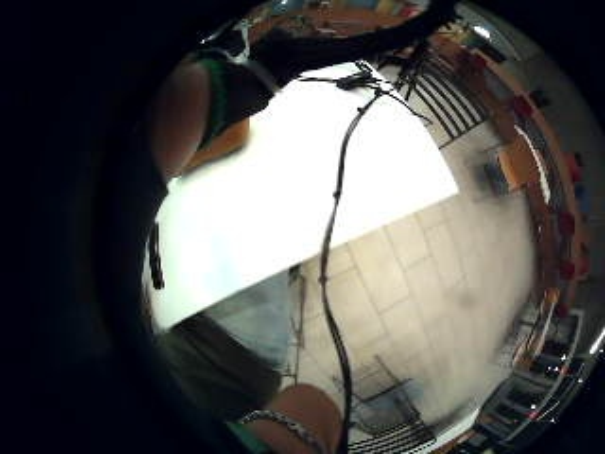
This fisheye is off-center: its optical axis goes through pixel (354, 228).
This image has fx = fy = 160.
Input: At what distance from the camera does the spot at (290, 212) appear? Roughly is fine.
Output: approximately 21 centimeters
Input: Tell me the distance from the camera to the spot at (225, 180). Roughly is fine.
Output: approximately 20 centimeters
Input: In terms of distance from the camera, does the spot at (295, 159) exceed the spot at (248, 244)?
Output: yep
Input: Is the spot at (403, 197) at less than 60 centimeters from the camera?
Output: yep
